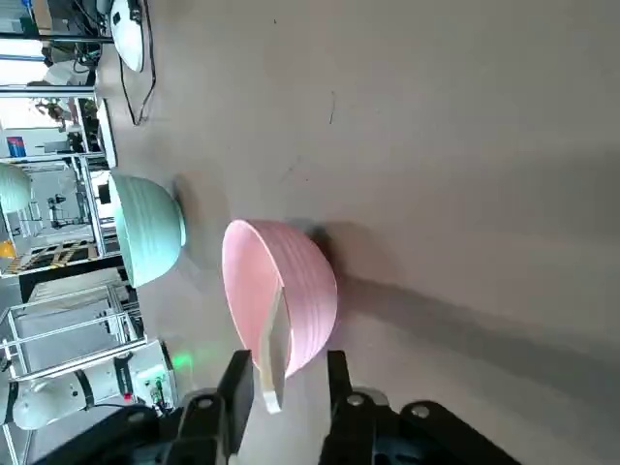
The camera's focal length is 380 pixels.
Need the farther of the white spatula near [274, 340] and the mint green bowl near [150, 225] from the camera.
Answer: mint green bowl
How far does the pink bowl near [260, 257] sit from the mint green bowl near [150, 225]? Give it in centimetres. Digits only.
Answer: 33.5
